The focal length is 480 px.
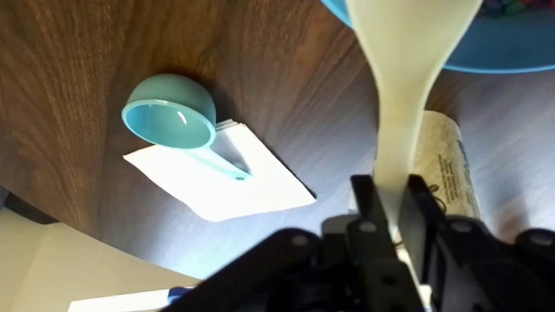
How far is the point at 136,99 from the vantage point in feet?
1.007

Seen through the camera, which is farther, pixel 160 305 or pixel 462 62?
pixel 160 305

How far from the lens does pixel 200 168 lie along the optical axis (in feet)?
1.382

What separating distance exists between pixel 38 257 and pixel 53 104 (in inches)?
64.97

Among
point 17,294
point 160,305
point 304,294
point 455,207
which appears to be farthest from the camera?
point 17,294

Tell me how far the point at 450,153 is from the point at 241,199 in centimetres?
21.9

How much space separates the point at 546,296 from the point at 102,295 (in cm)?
160.5

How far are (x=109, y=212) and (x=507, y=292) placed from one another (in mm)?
487

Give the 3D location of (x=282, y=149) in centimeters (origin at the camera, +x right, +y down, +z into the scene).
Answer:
(0.4, -0.6, 39.0)

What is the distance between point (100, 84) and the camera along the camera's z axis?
0.354 meters

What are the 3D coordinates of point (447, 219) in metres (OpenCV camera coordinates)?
(0.048, 0.018, 0.131)

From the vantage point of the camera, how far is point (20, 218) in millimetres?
1819

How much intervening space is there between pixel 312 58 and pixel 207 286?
8.91 inches

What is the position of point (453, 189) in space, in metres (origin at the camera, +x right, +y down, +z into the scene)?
(0.106, 0.020, 0.283)

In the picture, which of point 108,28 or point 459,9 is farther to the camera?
point 108,28

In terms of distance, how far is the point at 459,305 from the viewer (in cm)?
11.0

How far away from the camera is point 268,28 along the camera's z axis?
0.957ft

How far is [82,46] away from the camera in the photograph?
0.325m

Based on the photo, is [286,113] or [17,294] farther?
[17,294]

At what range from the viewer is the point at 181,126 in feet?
1.140

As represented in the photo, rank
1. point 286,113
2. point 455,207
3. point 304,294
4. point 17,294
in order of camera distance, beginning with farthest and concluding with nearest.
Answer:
1. point 17,294
2. point 286,113
3. point 455,207
4. point 304,294

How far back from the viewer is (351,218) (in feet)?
0.466

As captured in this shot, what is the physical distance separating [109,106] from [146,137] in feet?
0.174
